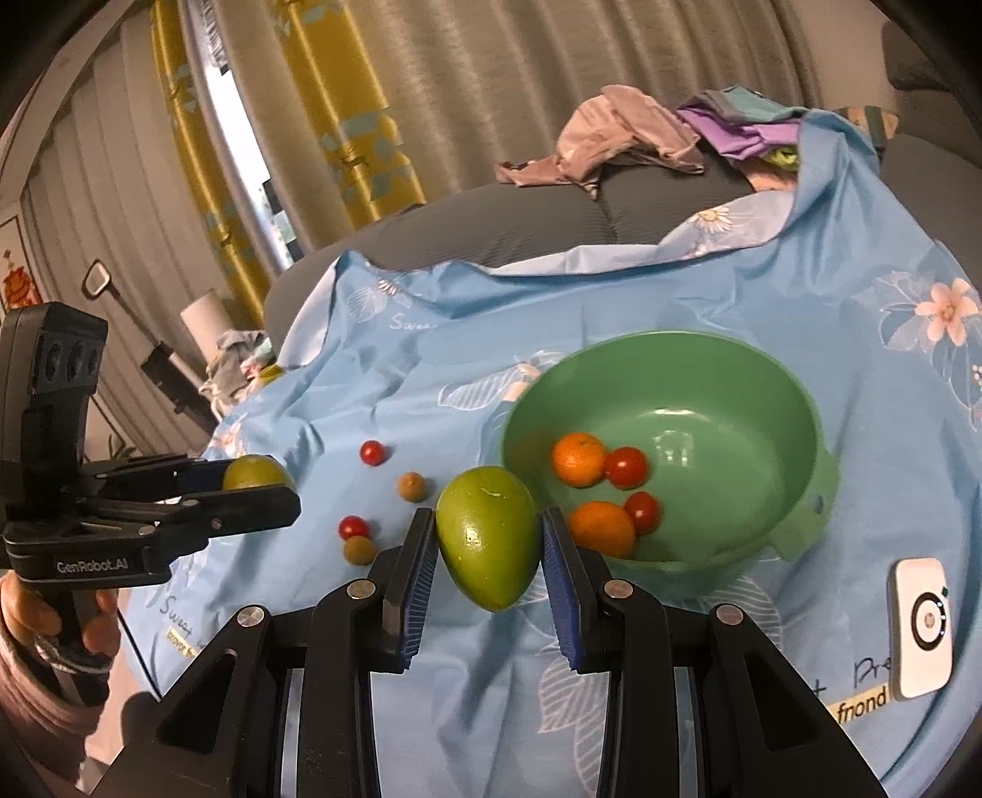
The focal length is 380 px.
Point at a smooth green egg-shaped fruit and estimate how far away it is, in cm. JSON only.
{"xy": [489, 533], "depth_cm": 9.9}
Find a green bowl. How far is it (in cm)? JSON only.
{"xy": [728, 430], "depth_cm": 25.2}
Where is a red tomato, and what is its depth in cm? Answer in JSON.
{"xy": [625, 466], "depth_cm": 25.3}
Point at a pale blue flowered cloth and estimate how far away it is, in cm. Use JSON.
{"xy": [782, 292], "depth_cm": 38.8}
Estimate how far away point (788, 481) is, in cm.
18.6
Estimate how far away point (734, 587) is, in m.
0.175
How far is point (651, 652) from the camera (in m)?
0.055
